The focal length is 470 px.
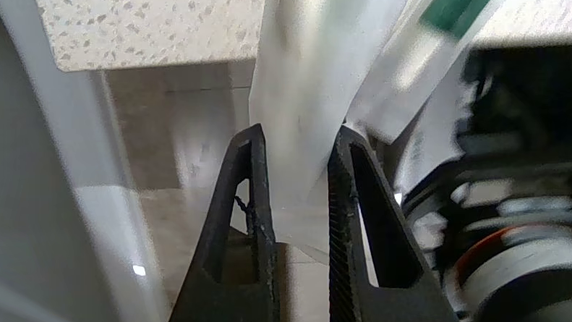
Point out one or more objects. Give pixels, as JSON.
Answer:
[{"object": "long slim clear-wrapped packet", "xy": [300, 43]}]

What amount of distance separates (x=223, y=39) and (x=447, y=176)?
17.4 centimetres

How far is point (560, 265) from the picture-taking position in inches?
11.03

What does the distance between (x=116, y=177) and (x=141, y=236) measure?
10.2 centimetres

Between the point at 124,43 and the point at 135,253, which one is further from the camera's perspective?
the point at 135,253

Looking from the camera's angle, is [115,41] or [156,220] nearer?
[115,41]

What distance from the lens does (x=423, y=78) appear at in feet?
0.783

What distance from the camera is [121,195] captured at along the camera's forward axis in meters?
0.572

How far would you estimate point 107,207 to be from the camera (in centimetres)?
57.8

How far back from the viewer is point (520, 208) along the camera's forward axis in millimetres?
311

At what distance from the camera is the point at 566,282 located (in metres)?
0.271

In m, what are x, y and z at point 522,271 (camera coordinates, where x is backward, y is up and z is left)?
(-0.283, -0.065, -0.138)

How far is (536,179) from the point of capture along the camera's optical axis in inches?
12.24

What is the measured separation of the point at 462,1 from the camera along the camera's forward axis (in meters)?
0.217

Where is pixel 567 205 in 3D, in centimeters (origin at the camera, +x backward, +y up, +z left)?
(-31.9, -2.9, -18.5)

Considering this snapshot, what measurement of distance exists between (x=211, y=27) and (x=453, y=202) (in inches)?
7.56

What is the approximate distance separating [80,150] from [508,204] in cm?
43.5
